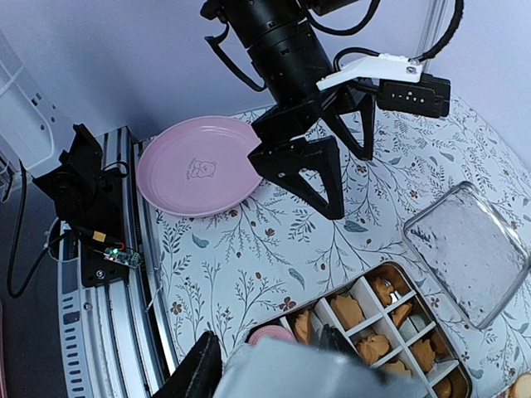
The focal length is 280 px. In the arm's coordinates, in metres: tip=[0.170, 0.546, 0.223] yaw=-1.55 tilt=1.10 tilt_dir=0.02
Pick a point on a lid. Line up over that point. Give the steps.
Lid: pixel (470, 249)
Going straight down, the gripper lands at: (274, 370)
Offset right in the picture ≈ 0.285 m
Offset up in the picture ≈ 0.120 m
Picture right, in the arm's axes = (cos(yaw), sin(yaw)) = (cos(-1.55), sin(-1.55)) = (0.021, -1.000)
Picture up, in the arm's axes = (-sin(yaw), cos(yaw)) = (1.000, 0.021)
Move = offset right × picture right + offset up × picture up = 0.285 × (0.021, -1.000) + 0.120 × (1.000, 0.021) = (0.126, -0.282) m
Goal = tip + move = (0.170, 0.546) + (0.126, -0.282) = (0.296, 0.264) m
Distance to move = √(0.126² + (-0.282)²) = 0.309 m
Lined up already (within 0.02 m)? 0.309 ≥ 0.02, so no
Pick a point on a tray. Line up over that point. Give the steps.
Tray: pixel (423, 323)
Going straight down, the gripper lands at: (274, 370)
Offset right in the picture ≈ 0.164 m
Offset up in the picture ≈ 0.029 m
Picture right, in the arm's axes = (cos(yaw), sin(yaw)) = (cos(-1.55), sin(-1.55)) = (0.021, -1.000)
Picture up, in the arm's axes = (-sin(yaw), cos(yaw)) = (1.000, 0.021)
Move = offset right × picture right + offset up × picture up = 0.164 × (0.021, -1.000) + 0.029 × (1.000, 0.021) = (0.032, -0.163) m
Goal = tip + move = (0.170, 0.546) + (0.032, -0.163) = (0.202, 0.383) m
Distance to move = √(0.032² + (-0.163)²) = 0.166 m
Lined up already (within 0.02 m)? 0.166 ≥ 0.02, so no
